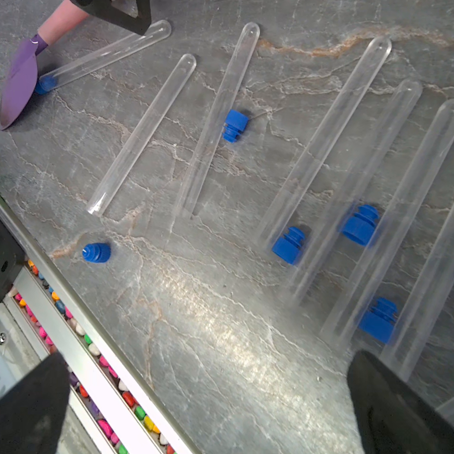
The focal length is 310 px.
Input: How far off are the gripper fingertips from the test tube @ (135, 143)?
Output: 20.6 cm
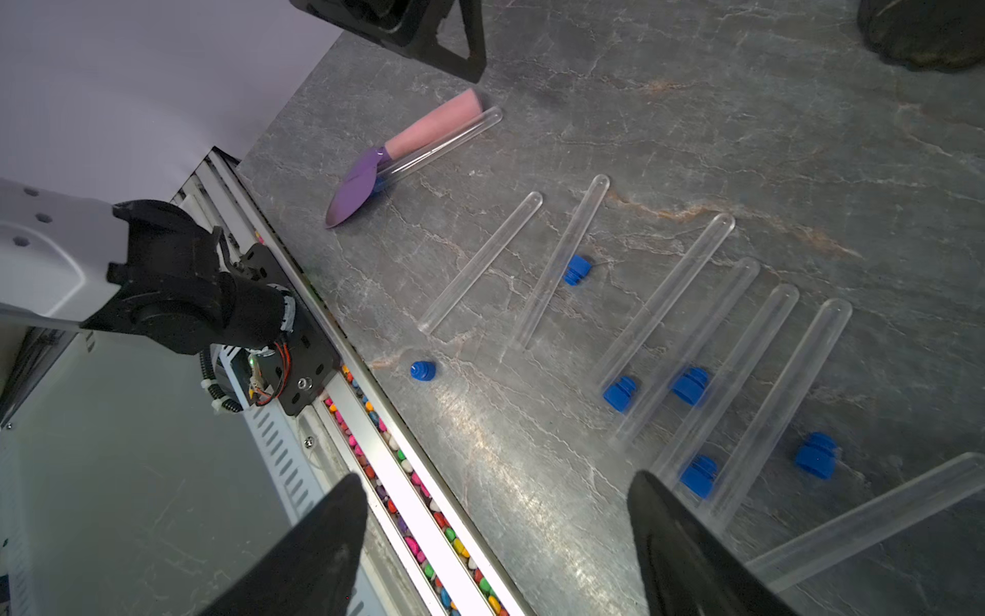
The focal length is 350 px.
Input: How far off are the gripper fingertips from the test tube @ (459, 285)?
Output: 21.8 cm
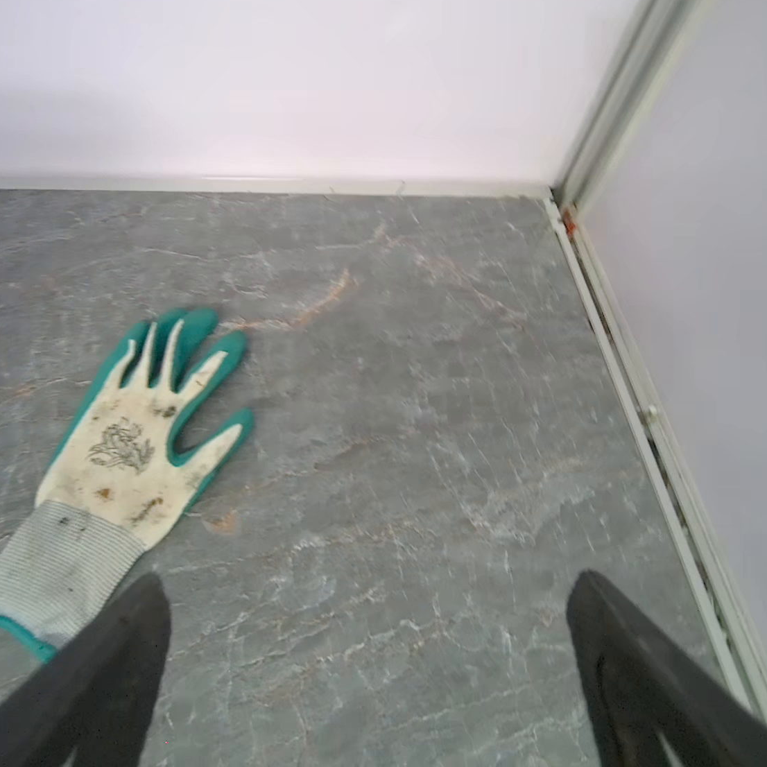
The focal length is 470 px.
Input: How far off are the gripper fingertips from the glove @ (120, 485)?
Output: 26.3 cm
